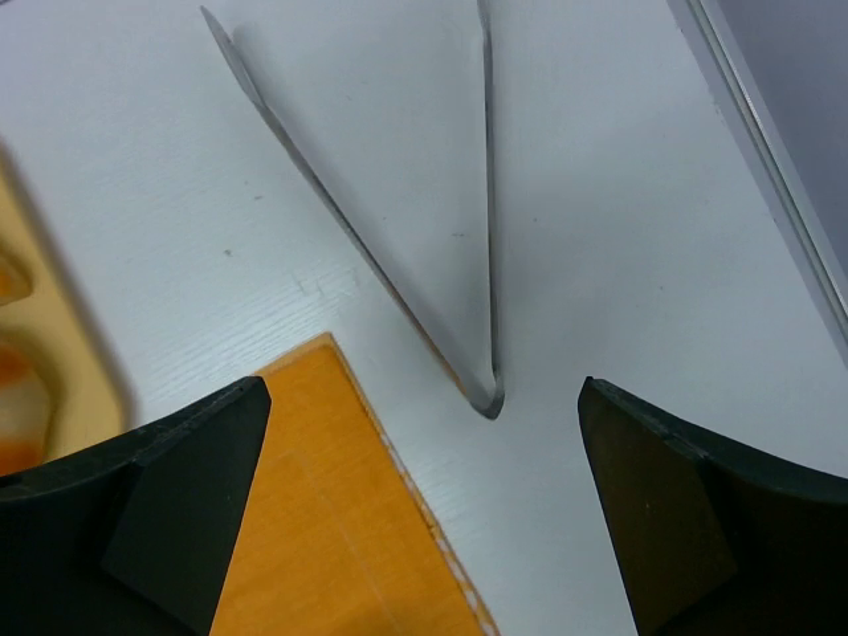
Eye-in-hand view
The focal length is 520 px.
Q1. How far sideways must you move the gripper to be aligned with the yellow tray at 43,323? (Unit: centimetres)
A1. Left by 22.1 centimeters.

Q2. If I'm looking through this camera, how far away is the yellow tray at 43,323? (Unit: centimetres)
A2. 30.2 centimeters.

